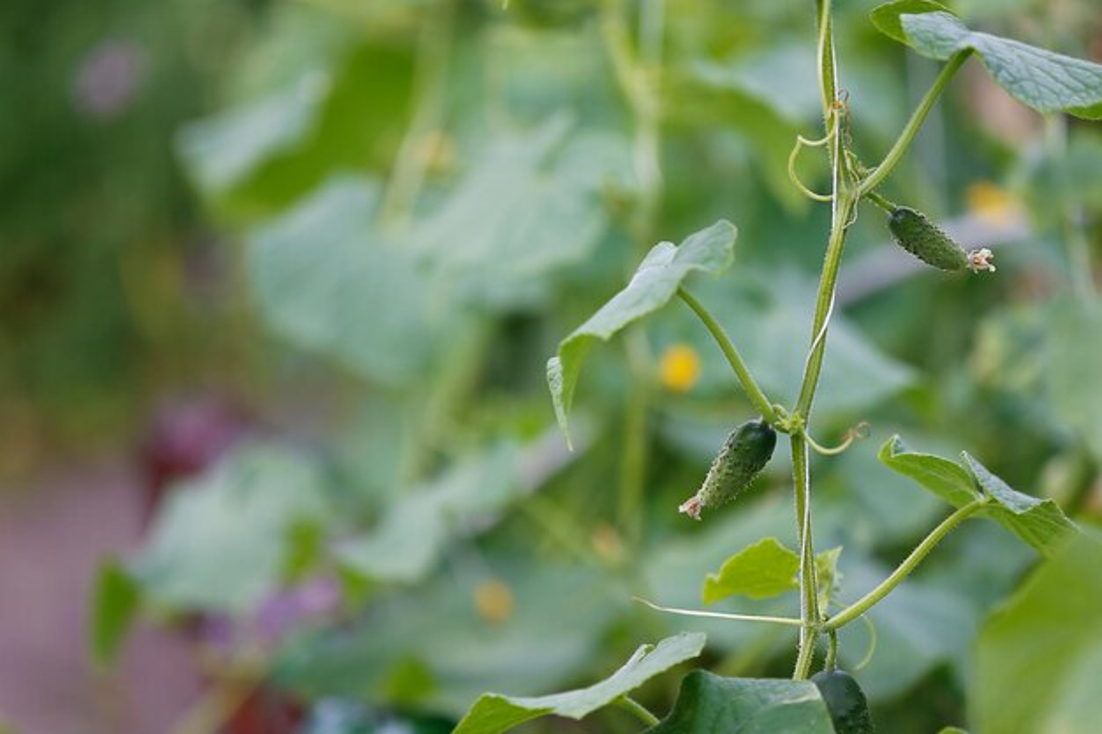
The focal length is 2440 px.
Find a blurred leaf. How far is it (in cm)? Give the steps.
Pixel: (463, 636)
Edges: (273, 675), (625, 604)
Size in pixels = sqrt((625 - 273)^2 + (675 - 604)^2) = 359 px
Real size ≈ 20.3 cm
Depth = focal length * real size / size in pixels = 2440 * 20.3 / 359 = 138.0 cm
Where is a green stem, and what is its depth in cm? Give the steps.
Pixel: (805, 558)
Edges: (801, 433), (807, 676)
Size in pixels = sqrt((807 - 801)^2 + (676 - 433)^2) = 243 px
Real size ≈ 8.0 cm
Depth = focal length * real size / size in pixels = 2440 * 8.0 / 243 = 80.3 cm
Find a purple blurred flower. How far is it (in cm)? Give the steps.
Pixel: (298, 606)
Edges: (257, 627), (338, 585)
Size in pixels = sqrt((338 - 257)^2 + (627 - 585)^2) = 91 px
Real size ≈ 6.4 cm
Depth = focal length * real size / size in pixels = 2440 * 6.4 / 91 = 171.6 cm
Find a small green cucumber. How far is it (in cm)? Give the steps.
Pixel: (734, 467)
Edges: (690, 516), (770, 426)
Size in pixels = sqrt((770 - 690)^2 + (516 - 426)^2) = 120 px
Real size ≈ 3.9 cm
Depth = focal length * real size / size in pixels = 2440 * 3.9 / 120 = 79.3 cm
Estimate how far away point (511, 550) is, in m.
1.563
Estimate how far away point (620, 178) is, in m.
1.275
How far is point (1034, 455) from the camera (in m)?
1.418
